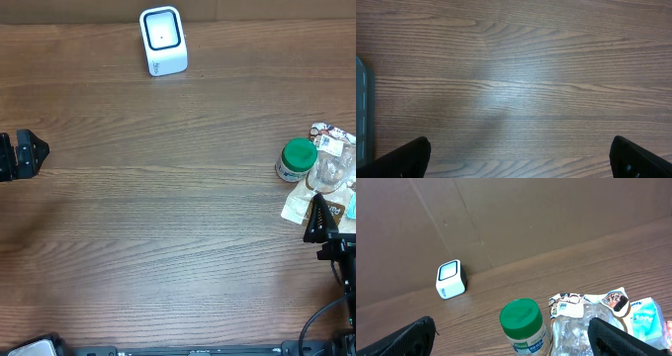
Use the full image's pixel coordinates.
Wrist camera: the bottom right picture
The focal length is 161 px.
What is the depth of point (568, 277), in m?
0.43
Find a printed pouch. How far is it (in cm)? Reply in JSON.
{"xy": [588, 300], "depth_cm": 29.8}
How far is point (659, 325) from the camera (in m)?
0.21
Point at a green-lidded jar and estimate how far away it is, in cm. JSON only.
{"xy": [522, 321], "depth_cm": 23.2}
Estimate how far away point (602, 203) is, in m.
0.52
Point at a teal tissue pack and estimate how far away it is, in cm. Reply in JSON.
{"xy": [647, 318], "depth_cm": 22.0}
